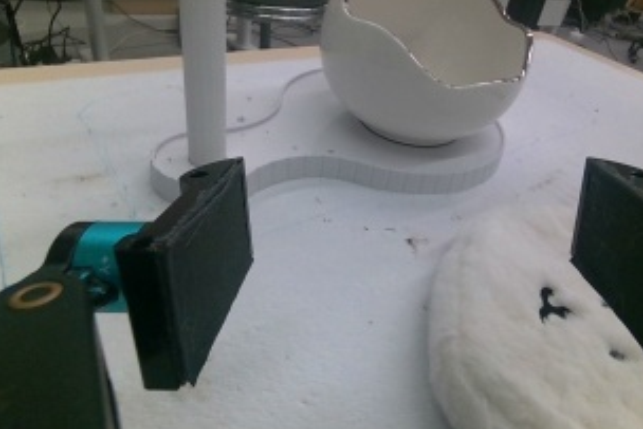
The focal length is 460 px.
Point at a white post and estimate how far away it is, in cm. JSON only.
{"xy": [199, 30], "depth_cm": 21.2}
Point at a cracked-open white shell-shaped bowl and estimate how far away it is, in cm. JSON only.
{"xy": [424, 45], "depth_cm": 34.3}
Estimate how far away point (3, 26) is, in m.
1.26
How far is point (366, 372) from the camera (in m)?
0.18
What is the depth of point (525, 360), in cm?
19.6
